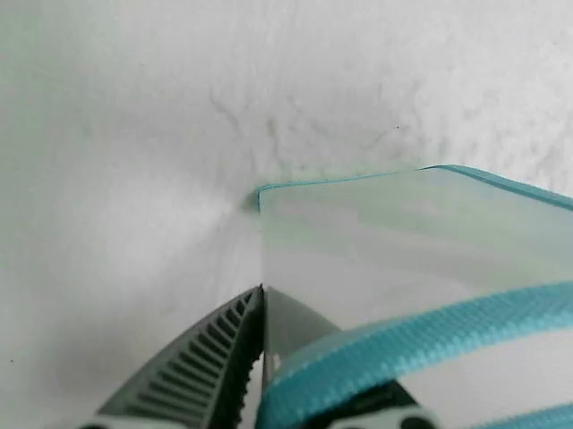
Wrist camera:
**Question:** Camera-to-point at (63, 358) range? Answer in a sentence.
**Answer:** The image puts the point at (63, 358) at a depth of 27.2 centimeters.

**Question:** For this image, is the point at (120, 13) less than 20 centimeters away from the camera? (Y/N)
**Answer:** N

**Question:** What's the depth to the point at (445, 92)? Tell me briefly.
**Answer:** The point at (445, 92) sits 26.4 centimeters from the camera.

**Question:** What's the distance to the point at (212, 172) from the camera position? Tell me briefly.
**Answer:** The depth at the point at (212, 172) is 26.7 centimeters.

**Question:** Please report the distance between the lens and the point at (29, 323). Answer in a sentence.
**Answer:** The range from the camera to the point at (29, 323) is 27.2 centimeters.

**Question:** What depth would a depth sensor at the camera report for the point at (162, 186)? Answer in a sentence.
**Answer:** From where the picture was taken, the point at (162, 186) is about 26.7 centimeters away.

